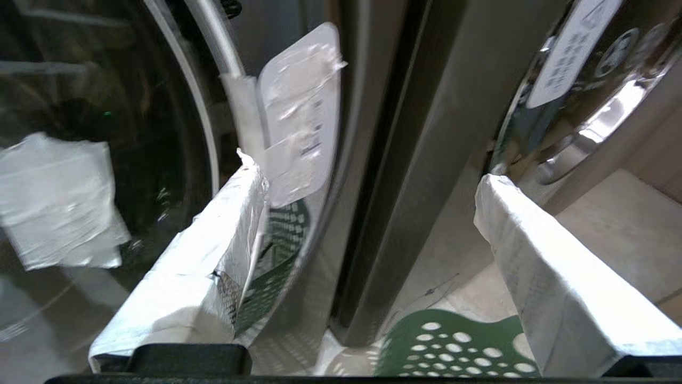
Which of the spot at 292,318 and the spot at 453,95 is at the greater distance from the camera? Return JSON.

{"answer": "spot at 292,318"}

The spot at 310,322 nearer to the lens than the spot at 364,351? Return JSON.

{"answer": true}

How much distance separates the camera from the spot at 62,213 (millimeters)? Return JSON.

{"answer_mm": 138}

The spot at 355,280 — depth (millimeters)? Return JSON.

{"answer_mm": 467}

I want to know how far the spot at 32,257 is from the camera. In millimeters, please. Return JSON.

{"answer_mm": 139}

